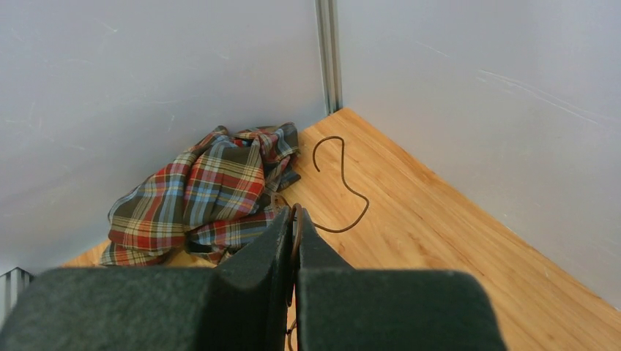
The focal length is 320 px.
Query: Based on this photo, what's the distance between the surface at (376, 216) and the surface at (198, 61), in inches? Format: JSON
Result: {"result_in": 16.2}
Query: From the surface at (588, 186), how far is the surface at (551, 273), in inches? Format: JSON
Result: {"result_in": 6.4}
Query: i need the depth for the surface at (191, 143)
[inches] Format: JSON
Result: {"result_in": 24.9}
